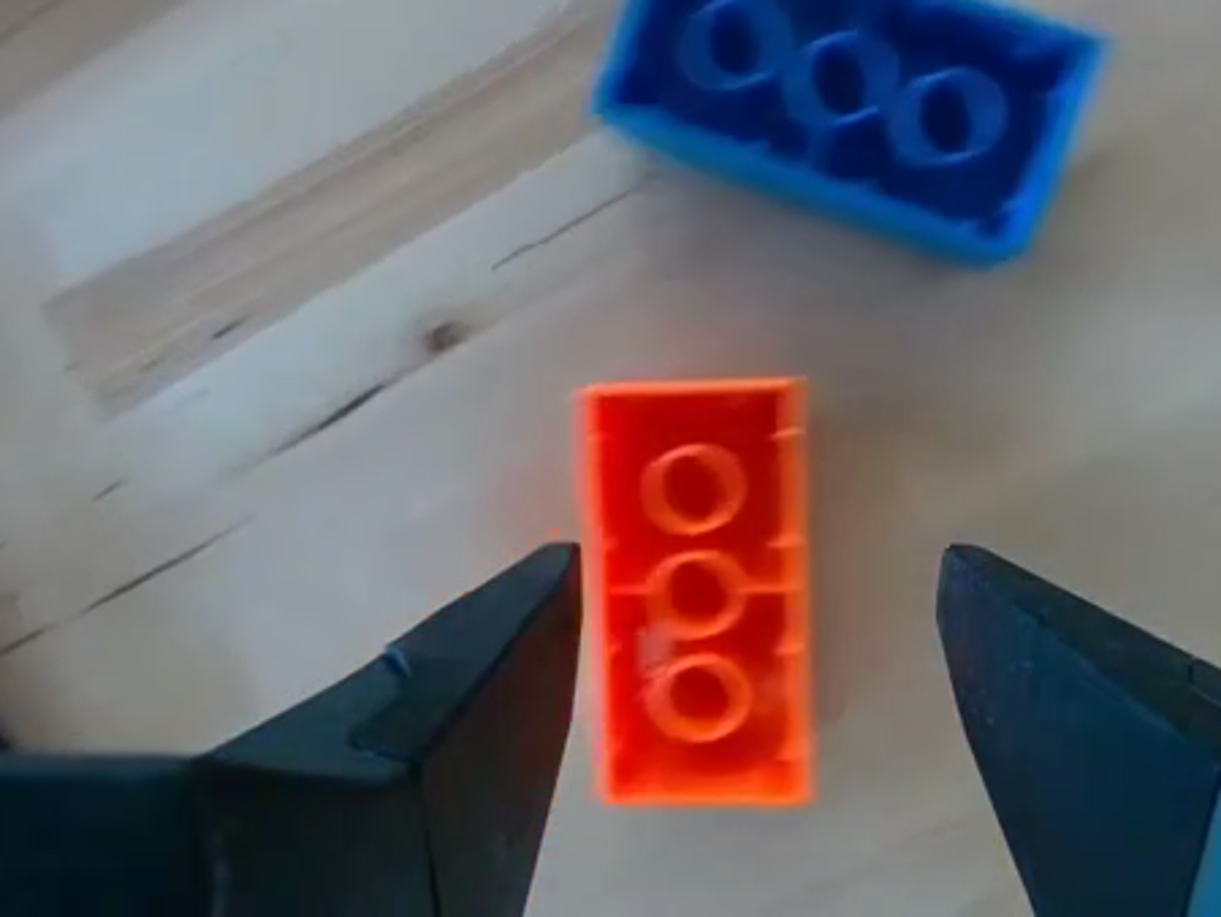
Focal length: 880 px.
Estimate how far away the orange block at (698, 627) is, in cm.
13.2
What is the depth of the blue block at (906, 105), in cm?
12.3
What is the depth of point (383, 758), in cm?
5.8
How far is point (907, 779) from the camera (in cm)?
14.7
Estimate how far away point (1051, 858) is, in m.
0.081
